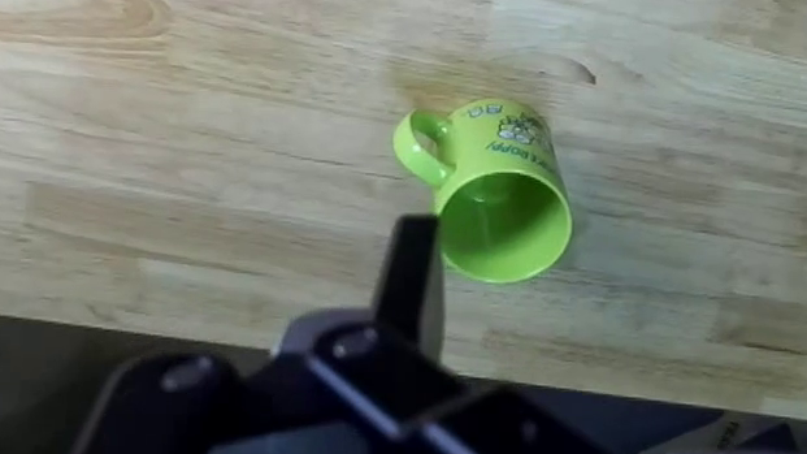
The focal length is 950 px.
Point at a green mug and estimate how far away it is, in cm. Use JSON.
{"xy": [487, 167], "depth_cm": 57.1}
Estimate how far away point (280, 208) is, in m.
0.674
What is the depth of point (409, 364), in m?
0.110
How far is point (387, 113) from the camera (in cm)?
64.6
